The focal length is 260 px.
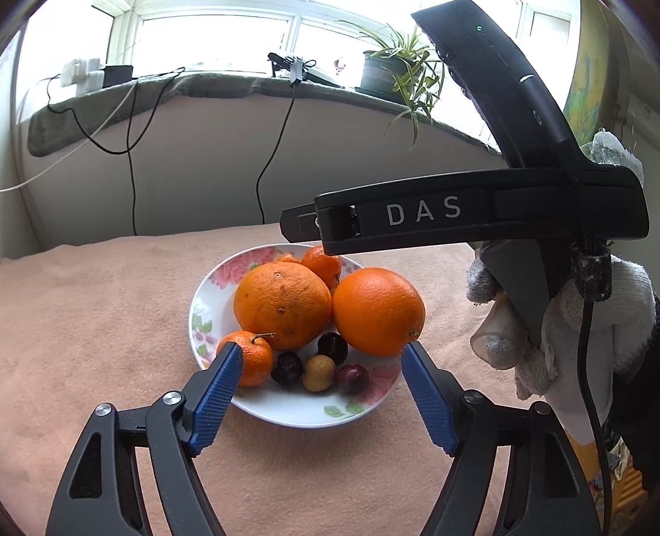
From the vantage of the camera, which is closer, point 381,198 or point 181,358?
point 381,198

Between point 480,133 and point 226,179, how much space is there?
1981mm

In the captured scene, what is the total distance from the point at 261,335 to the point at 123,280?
0.595 ft

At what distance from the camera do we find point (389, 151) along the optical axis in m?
0.500

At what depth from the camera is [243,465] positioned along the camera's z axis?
0.125 meters

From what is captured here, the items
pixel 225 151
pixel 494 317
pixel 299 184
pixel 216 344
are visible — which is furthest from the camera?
pixel 299 184

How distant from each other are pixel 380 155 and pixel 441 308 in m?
0.351

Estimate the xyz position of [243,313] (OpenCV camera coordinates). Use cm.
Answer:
(-6.0, 3.1, 17.1)

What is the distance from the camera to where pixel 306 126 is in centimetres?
39.8

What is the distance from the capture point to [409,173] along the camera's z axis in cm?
55.8

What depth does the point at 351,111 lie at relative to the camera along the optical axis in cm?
41.1

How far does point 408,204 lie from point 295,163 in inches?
16.16

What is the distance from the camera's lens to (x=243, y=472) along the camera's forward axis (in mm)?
121

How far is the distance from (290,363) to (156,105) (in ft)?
1.260

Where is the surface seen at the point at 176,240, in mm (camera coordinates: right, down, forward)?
(-184, -34, 273)

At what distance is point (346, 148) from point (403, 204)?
44.1cm

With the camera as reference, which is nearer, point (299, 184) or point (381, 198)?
point (381, 198)

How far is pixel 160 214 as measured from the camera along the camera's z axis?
1.224 feet

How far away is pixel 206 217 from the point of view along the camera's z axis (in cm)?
42.0

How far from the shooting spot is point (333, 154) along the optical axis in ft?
1.488

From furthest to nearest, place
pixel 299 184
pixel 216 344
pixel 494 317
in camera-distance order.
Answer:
pixel 299 184, pixel 216 344, pixel 494 317

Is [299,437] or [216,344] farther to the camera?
[216,344]

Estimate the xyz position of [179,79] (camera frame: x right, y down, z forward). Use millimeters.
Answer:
(-217, -280, 259)
